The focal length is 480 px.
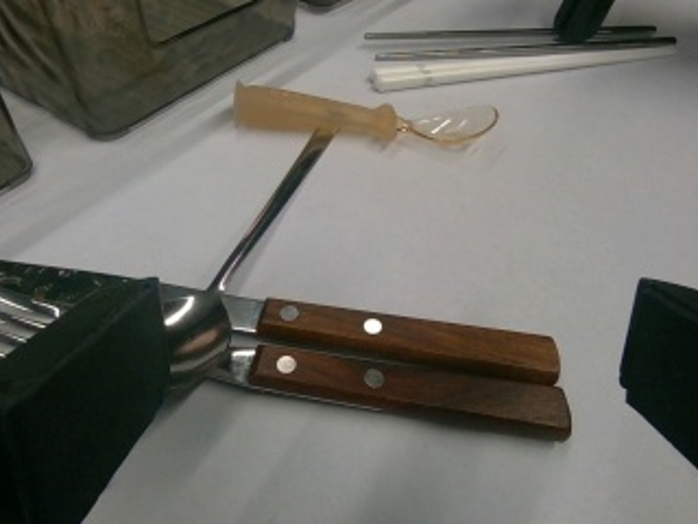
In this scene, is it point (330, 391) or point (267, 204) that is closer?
point (330, 391)

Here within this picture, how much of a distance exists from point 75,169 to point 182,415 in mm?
125

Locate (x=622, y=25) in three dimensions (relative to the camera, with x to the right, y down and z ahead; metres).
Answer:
(0.219, -0.190, 0.375)

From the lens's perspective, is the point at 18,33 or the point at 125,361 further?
the point at 18,33

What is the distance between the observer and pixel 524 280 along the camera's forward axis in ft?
0.624

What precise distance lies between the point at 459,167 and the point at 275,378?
5.68 inches

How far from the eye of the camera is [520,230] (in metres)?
0.209

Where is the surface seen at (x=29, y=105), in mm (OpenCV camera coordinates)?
(-152, -74, 225)

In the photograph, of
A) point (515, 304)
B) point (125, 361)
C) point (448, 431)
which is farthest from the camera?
point (515, 304)

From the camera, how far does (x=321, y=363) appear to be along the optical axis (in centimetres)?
14.4

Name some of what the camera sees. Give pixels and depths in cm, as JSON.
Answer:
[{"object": "metal spoon", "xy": [265, 215], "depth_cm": 19.6}, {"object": "wood-handled knife", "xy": [402, 332], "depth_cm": 15.3}]

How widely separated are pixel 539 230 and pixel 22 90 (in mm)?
246

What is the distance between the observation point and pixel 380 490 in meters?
0.132

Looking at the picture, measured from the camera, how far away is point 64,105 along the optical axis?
0.209 m

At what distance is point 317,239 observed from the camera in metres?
0.192

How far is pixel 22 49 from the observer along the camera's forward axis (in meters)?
0.198

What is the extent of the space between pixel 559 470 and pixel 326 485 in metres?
0.070

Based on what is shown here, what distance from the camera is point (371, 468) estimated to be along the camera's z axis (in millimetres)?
136
